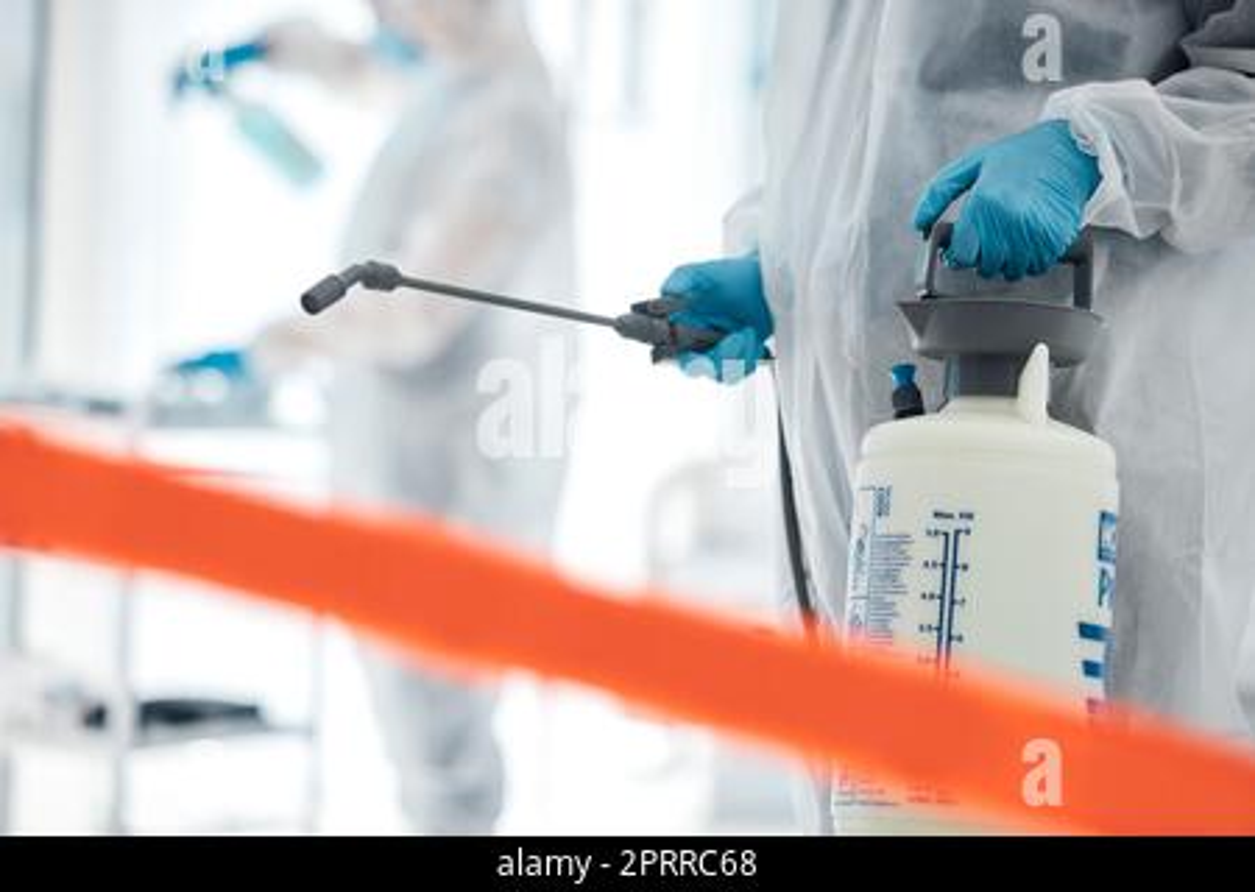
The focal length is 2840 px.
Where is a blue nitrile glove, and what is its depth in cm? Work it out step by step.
Position in the image: (1016, 202)
Edges: (946, 255), (1094, 157)
Size in pixels = sqrt((1094 - 946)^2 + (255 - 157)^2) = 178 px
Physical size ≈ 12.0 cm
Distance = focal length * physical size / size in pixels = 2840 * 12.0 / 178 = 191.5 cm
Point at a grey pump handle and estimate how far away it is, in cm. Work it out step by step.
Position in the image: (1072, 257)
Edges: (930, 255), (1091, 271)
Size in pixels = sqrt((1091 - 930)^2 + (271 - 255)^2) = 162 px
Physical size ≈ 11.5 cm
Distance = focal length * physical size / size in pixels = 2840 * 11.5 / 162 = 201.6 cm
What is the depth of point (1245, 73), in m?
2.071
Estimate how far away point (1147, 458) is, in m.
2.052
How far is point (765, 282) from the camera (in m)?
2.298
